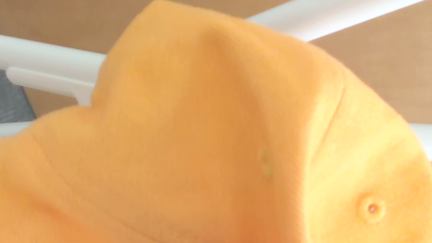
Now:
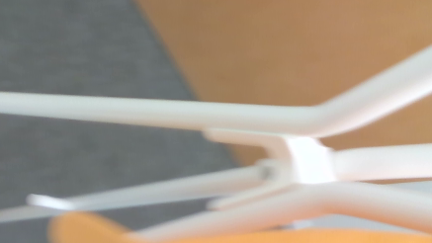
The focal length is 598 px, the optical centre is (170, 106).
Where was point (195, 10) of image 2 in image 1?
out of view
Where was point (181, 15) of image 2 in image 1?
out of view
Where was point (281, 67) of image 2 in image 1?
[100, 36]
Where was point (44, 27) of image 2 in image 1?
out of view
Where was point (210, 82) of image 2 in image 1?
[24, 38]
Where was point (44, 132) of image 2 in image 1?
out of view
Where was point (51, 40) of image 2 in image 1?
out of view
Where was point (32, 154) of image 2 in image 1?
out of view
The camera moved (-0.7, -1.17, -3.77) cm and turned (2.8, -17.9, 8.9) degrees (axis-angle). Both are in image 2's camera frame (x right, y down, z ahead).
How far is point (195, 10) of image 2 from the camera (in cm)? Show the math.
Same point in image 1: out of view, so can't triangulate
Depth by eye ≈ 190.2 cm
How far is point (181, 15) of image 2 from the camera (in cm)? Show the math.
Same point in image 1: out of view, so can't triangulate
Depth by eye ≈ 194.7 cm
